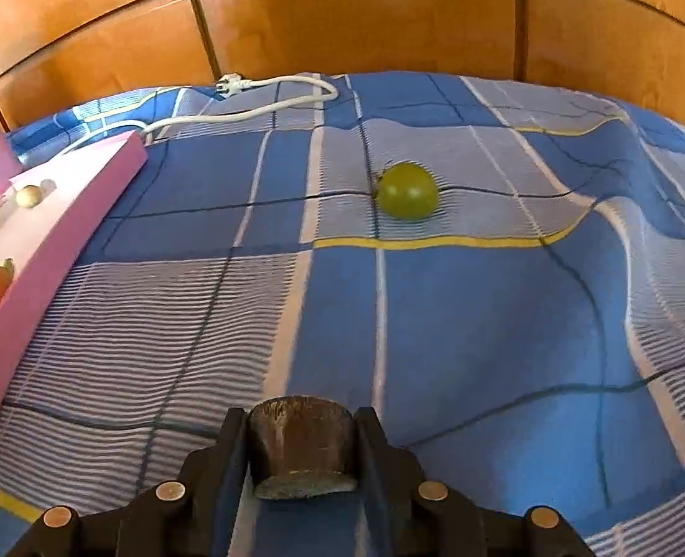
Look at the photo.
(1) What's the camera's distance to the spot at (405,51)?
[1] 71 cm
[2] 23 cm
[3] 40 cm
[4] 124 cm
Solution: 3
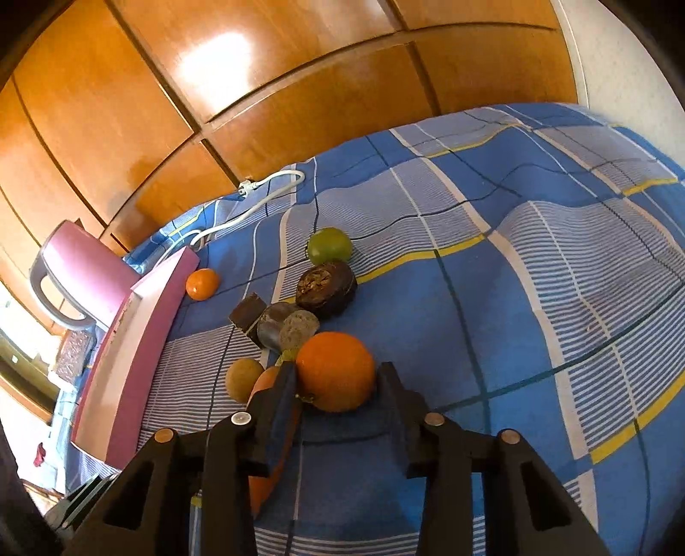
(2) What's the camera's distance to the spot at (267,451)?
[1] 7 cm
[2] 3 cm
Solution: 1
